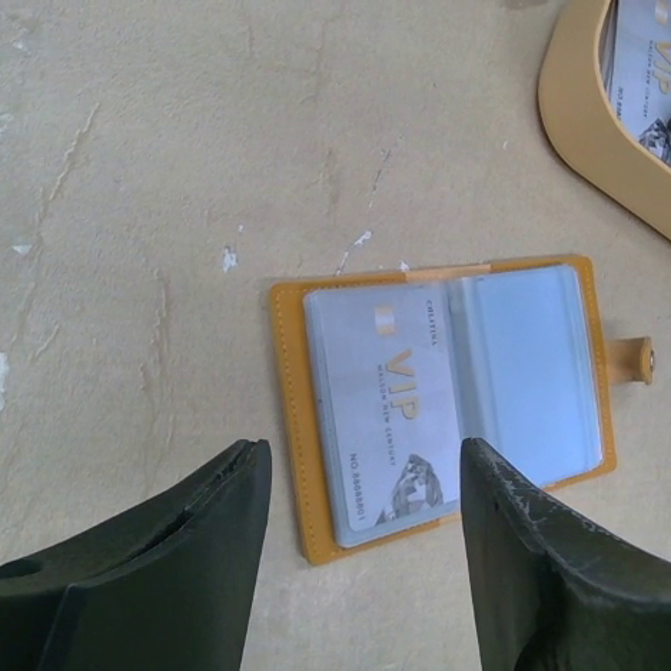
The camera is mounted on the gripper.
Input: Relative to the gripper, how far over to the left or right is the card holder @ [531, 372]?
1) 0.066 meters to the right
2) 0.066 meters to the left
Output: 1) 0.066 meters to the right
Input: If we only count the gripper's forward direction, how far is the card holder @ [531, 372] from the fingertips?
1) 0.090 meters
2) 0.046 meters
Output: 1) 0.090 meters
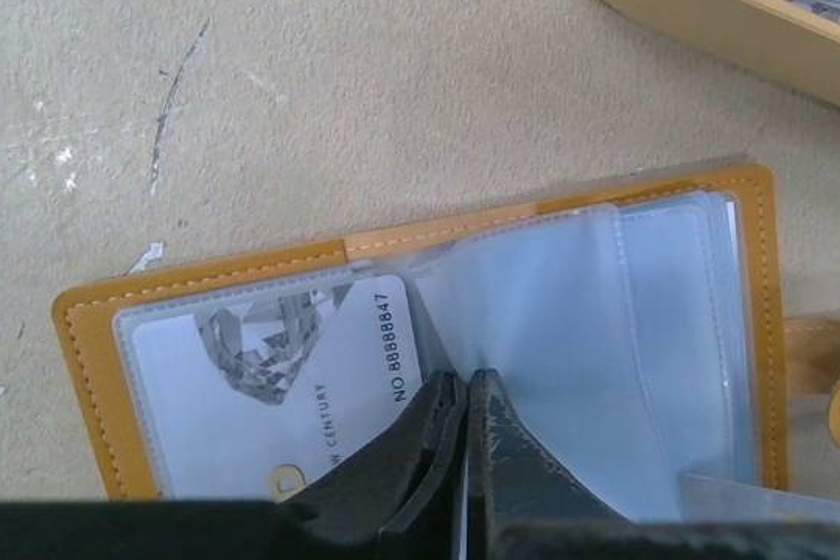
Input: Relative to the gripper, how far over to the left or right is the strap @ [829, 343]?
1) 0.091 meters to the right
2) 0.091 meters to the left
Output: 1) 0.091 meters to the right
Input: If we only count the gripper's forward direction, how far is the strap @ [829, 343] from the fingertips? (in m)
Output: 0.019 meters
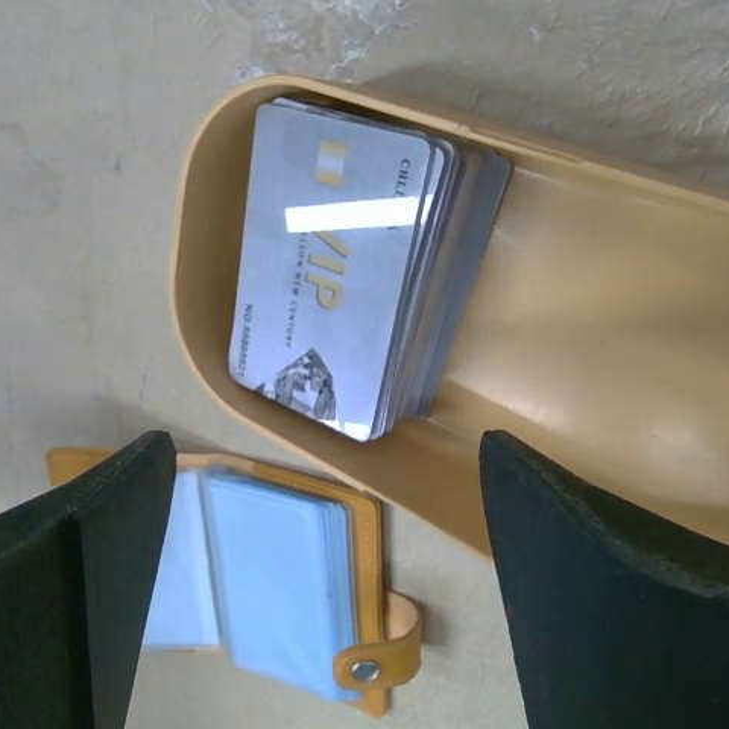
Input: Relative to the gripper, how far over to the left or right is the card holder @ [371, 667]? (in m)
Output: 0.015 meters to the right
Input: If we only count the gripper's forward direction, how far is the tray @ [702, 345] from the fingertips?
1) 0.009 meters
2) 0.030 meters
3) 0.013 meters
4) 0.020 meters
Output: 2) 0.030 meters
